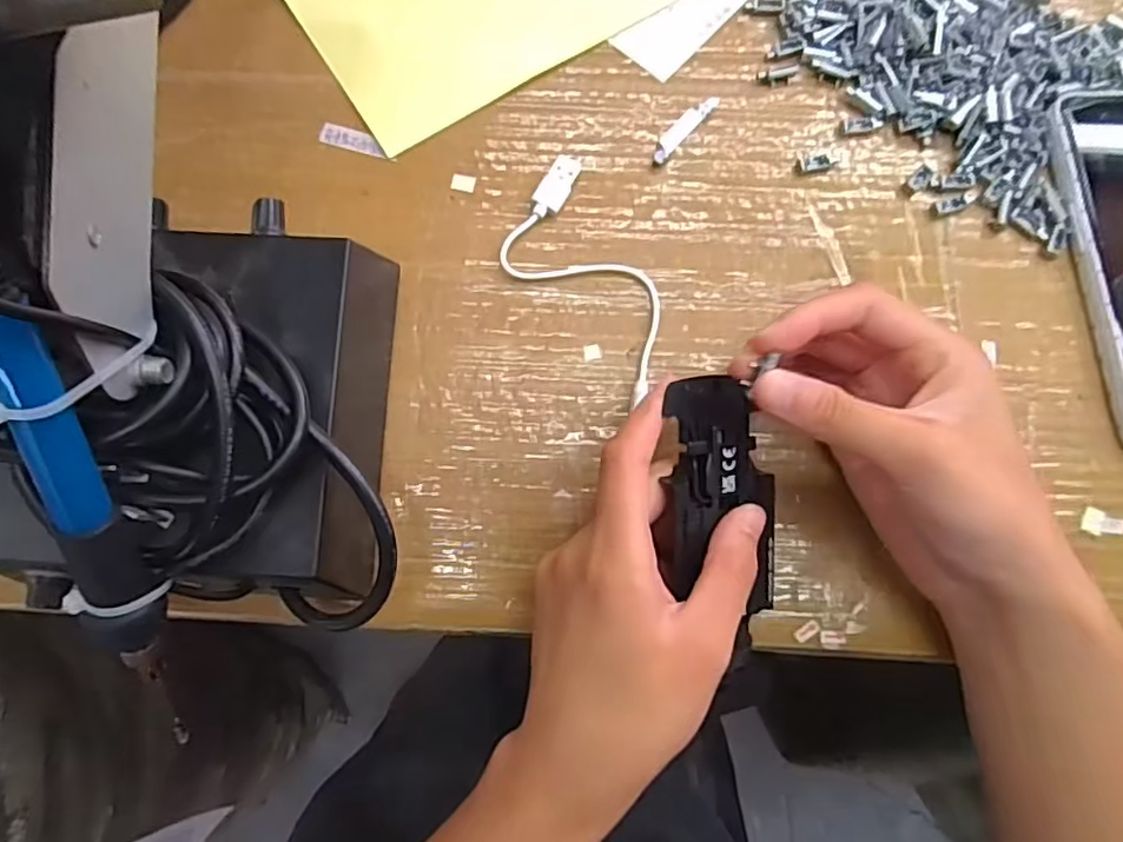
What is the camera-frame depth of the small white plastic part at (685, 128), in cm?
31.8
